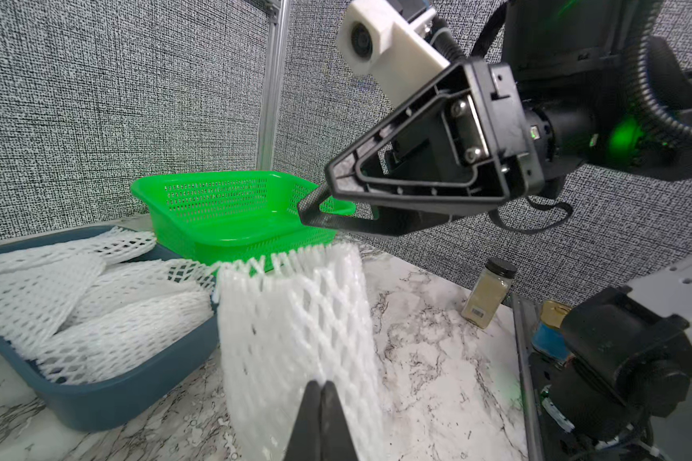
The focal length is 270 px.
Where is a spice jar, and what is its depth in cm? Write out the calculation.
Pixel: (486, 293)
Opposite edges: (473, 323), (505, 261)
Span in pixels = √((505 − 473)² + (323 − 261)²) = 70 px
Physical span ≈ 10.9 cm
Distance = focal length × physical span ÷ span in pixels = 270 × 10.9 ÷ 70 = 42.0 cm
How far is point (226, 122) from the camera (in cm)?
70.8
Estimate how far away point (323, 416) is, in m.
0.076
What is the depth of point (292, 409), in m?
0.094
